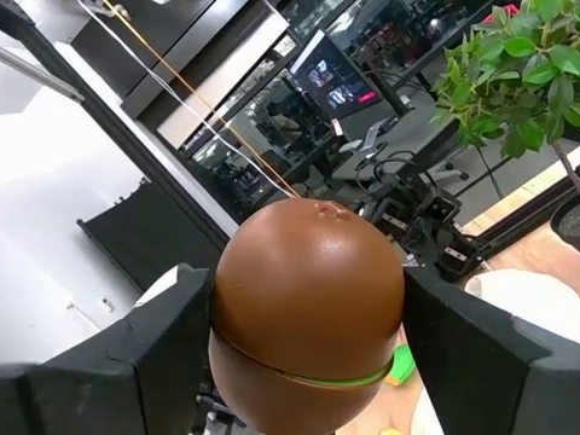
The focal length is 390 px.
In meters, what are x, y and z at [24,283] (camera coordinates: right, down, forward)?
(-1.878, 0.466, 2.673)

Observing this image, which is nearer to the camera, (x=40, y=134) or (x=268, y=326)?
(x=268, y=326)

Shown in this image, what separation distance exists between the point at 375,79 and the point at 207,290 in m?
1.748

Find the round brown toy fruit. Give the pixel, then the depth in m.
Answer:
(309, 307), 0.091 m

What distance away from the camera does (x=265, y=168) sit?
11.900 ft

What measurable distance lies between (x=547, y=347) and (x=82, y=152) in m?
3.958

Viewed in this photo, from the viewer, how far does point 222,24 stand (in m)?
3.085

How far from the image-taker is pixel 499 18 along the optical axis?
0.527 metres

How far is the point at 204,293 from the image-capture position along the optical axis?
9.3 centimetres

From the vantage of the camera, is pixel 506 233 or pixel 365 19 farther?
pixel 365 19

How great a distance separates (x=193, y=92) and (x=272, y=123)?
2.470ft

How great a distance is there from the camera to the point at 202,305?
9.2 cm

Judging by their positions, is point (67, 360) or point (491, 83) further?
point (491, 83)

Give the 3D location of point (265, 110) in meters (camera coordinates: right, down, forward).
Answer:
(-0.230, -0.977, 3.583)

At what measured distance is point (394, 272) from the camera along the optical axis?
0.100 m

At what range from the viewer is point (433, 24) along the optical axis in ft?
10.791

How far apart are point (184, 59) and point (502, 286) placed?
310.4 centimetres

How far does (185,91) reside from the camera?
3313mm
